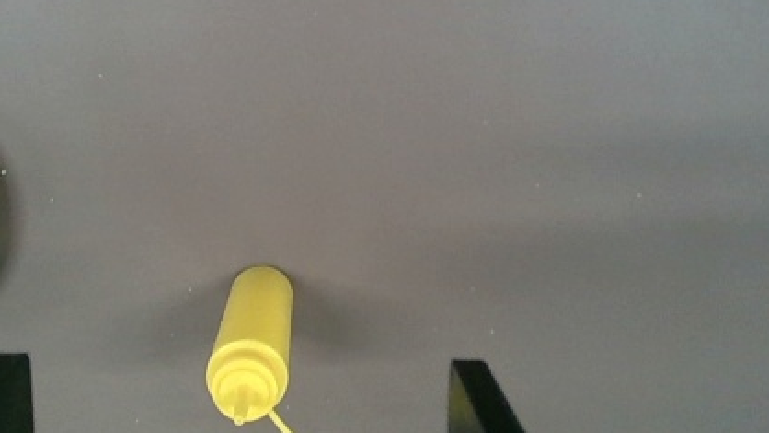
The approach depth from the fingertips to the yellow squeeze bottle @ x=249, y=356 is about 232 millimetres.
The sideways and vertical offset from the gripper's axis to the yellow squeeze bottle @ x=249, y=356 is 12 millimetres to the left and 105 millimetres down.
